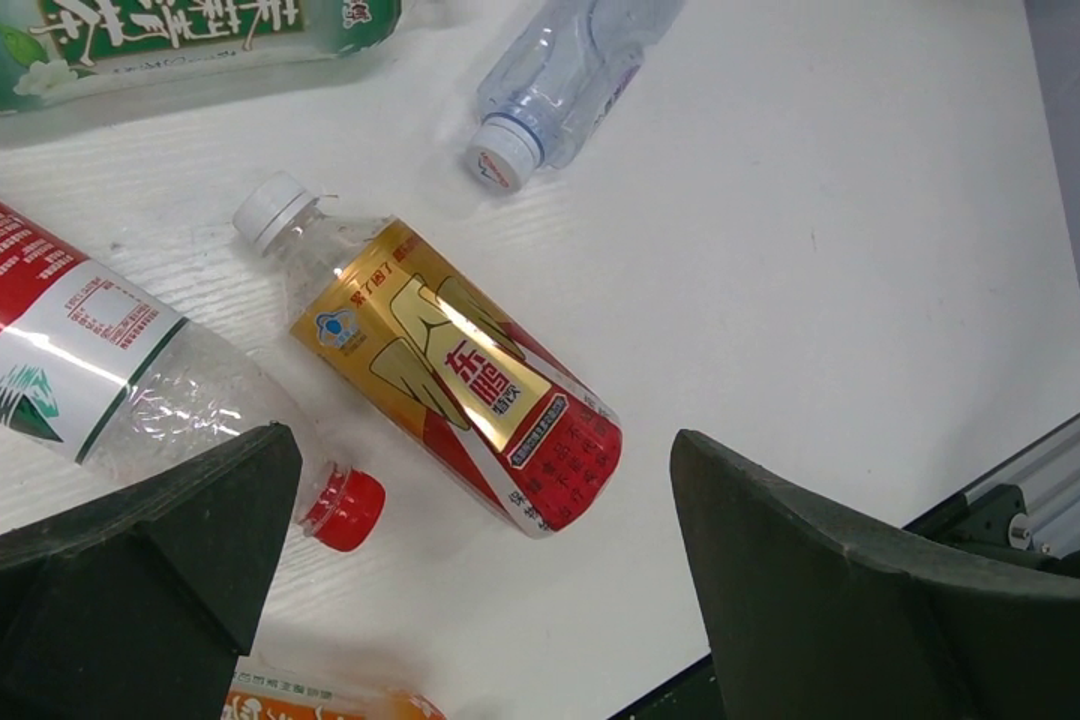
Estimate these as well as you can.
The gold-and-red bottle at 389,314 or the red cap at 354,494: which is wider in real life? The gold-and-red bottle
To be horizontally centred in the wrist-camera photo, does the red cap at 354,494 need to move right or left? Right
If the red cap at 354,494 were slid to the gold-and-red bottle, which way would it move in the image, down or up? Up
